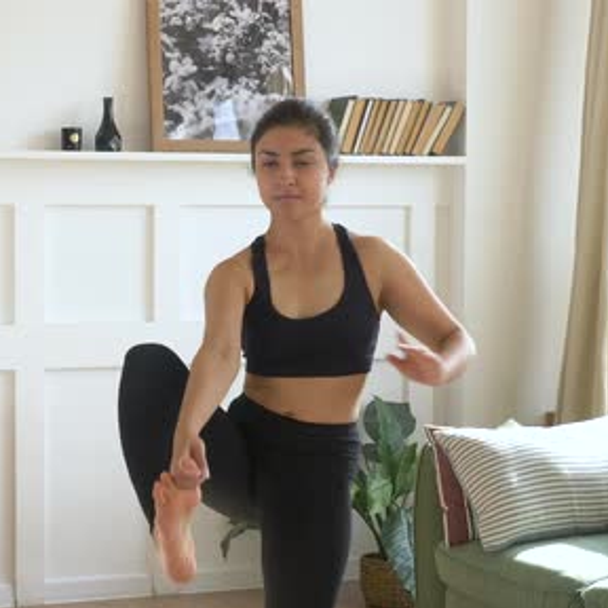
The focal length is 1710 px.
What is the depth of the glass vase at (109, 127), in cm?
566.8
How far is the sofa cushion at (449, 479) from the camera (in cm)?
468.8
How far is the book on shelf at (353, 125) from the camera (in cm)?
596.5
